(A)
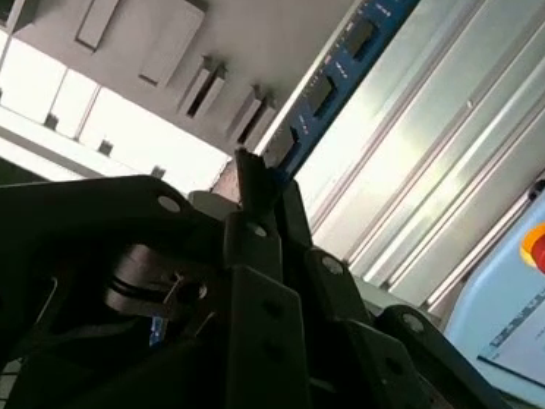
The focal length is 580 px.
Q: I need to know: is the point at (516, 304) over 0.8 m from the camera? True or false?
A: false
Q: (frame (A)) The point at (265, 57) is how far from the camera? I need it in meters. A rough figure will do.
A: 0.37 m
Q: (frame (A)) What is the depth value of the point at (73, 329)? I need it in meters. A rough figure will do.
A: 0.10 m
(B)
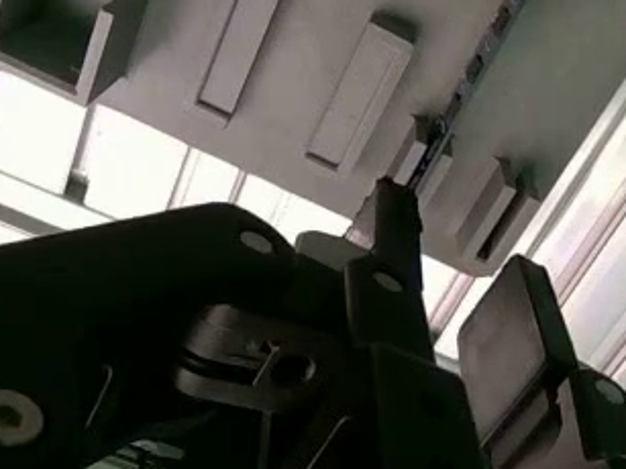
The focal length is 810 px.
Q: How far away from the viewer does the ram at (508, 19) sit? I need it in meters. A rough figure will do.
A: 0.27 m
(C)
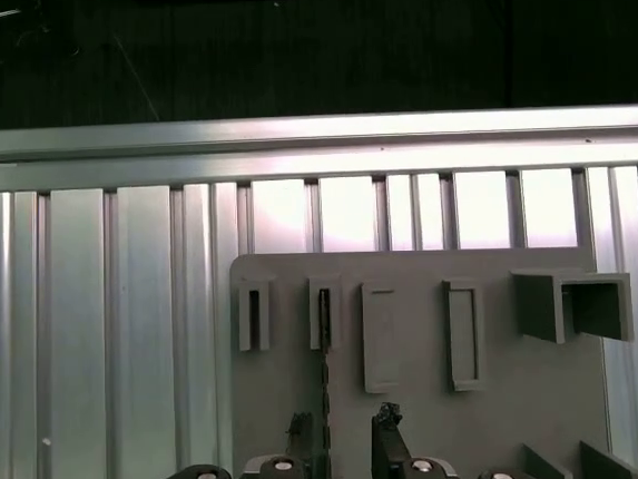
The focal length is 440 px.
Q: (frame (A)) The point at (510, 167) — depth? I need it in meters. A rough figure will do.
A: 0.42 m
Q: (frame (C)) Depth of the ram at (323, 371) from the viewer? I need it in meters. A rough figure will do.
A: 0.24 m
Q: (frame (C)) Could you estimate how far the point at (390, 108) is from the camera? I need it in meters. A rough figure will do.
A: 1.08 m
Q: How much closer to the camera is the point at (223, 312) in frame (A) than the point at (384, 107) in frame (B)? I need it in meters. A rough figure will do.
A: 0.20 m
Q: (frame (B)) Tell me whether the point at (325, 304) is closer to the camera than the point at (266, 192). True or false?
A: true
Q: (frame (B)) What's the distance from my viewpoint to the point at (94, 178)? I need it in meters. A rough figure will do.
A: 0.34 m
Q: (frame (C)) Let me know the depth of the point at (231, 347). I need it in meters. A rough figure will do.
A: 0.25 m
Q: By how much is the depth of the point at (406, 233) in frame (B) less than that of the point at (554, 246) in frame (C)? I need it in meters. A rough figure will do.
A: 0.12 m
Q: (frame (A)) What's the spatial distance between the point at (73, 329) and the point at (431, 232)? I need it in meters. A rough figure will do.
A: 0.37 m
